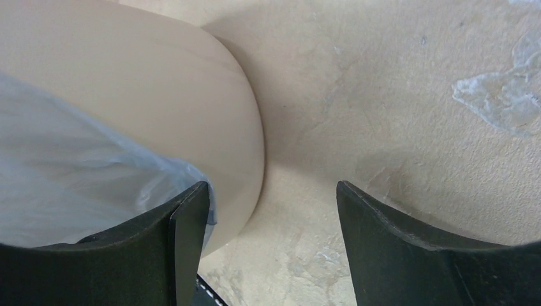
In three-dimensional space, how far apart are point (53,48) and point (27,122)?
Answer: 3.6 cm.
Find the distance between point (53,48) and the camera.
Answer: 12.1 cm.
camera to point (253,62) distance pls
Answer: 20.8 cm.
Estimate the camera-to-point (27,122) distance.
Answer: 10.9 cm.
